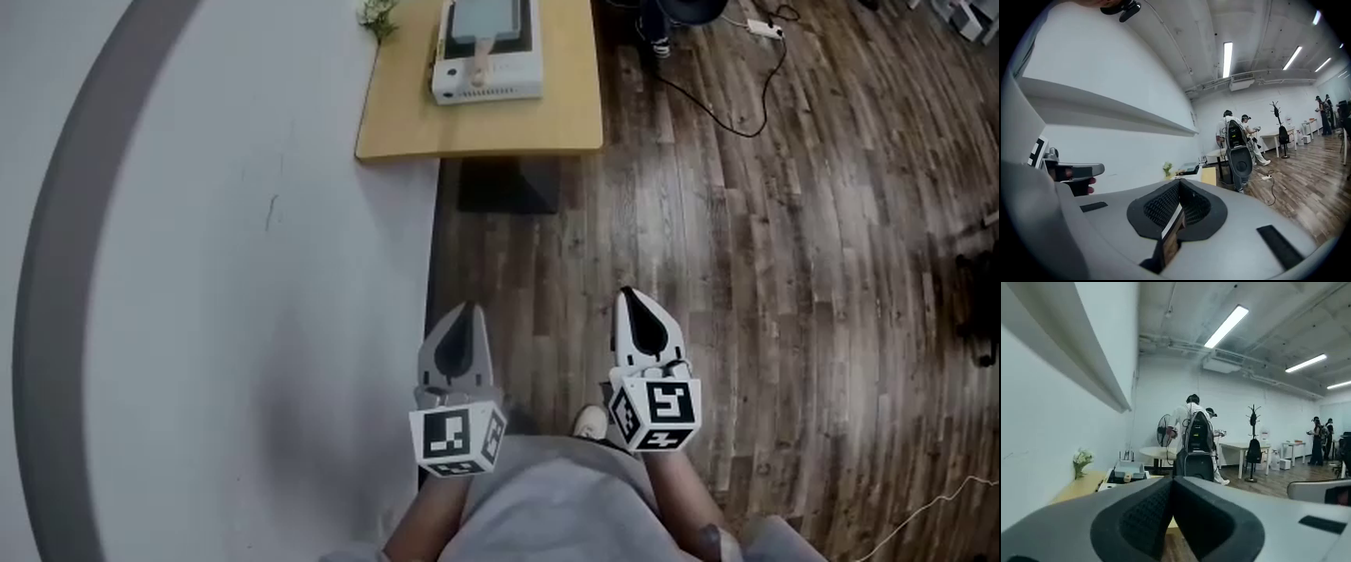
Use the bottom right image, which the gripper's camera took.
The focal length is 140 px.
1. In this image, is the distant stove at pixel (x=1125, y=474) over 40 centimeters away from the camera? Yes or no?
Yes
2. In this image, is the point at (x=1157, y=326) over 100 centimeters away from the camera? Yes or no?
Yes
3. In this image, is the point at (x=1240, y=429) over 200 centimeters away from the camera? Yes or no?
Yes
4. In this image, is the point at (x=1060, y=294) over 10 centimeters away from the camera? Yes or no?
Yes
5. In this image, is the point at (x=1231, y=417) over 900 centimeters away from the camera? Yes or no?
No
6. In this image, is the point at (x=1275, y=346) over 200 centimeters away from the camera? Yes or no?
Yes
